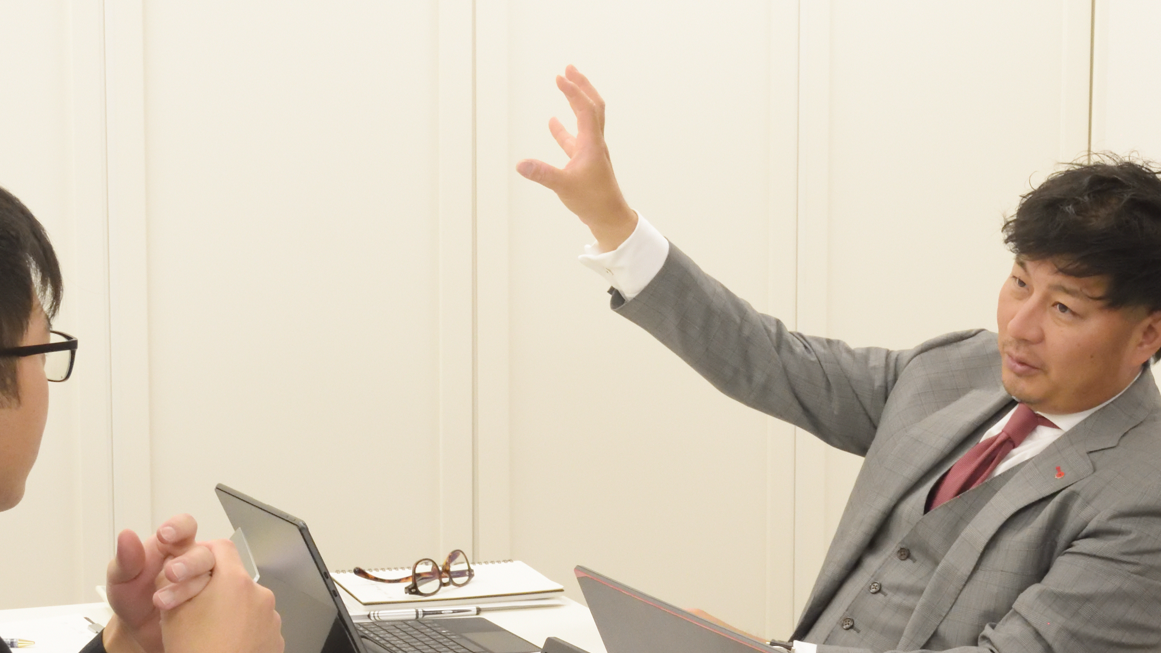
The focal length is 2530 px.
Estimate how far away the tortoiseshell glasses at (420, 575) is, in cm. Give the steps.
Edges: (351, 573), (466, 553)
True span ≈ 14.8 cm
Span in pixels = √((466 − 351)² + (573 − 553)²) = 117 px
Distance from the camera = focal length × true span ÷ span in pixels = 2530 × 14.8 ÷ 117 = 320.0 cm
